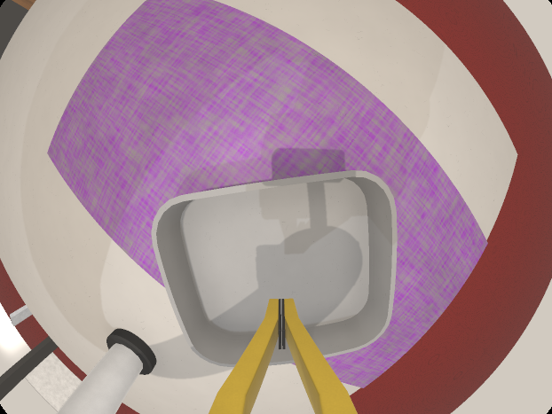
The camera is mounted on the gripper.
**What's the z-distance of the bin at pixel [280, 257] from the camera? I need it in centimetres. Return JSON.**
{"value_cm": 21.4}

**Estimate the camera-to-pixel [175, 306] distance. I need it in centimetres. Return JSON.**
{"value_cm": 16.7}

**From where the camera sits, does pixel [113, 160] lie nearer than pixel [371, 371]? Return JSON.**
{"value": true}

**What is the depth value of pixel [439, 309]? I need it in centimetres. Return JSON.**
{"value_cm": 23.4}

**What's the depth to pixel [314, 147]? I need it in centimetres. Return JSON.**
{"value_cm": 20.3}

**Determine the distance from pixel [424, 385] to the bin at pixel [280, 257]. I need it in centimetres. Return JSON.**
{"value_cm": 235.9}

